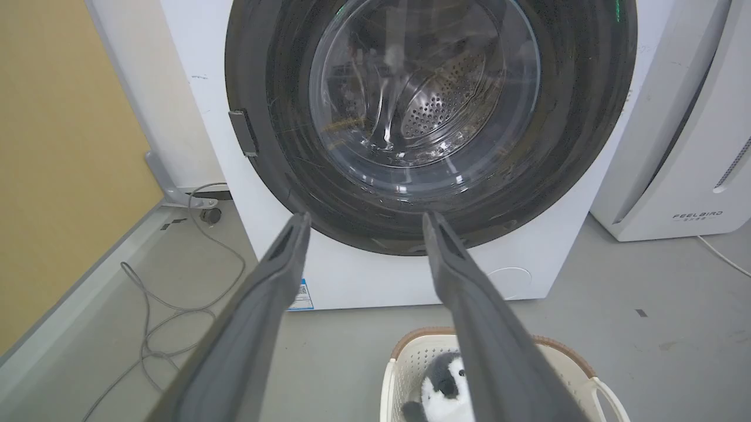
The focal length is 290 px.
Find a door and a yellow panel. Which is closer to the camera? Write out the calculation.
Door: at (281, 158), depth ~ 39.3 cm
Yellow panel: at (59, 147), depth ~ 65.5 cm
Depths: 39.3 < 65.5
Answer: door
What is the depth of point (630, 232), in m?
0.75
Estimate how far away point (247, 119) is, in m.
0.35
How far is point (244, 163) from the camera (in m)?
0.42
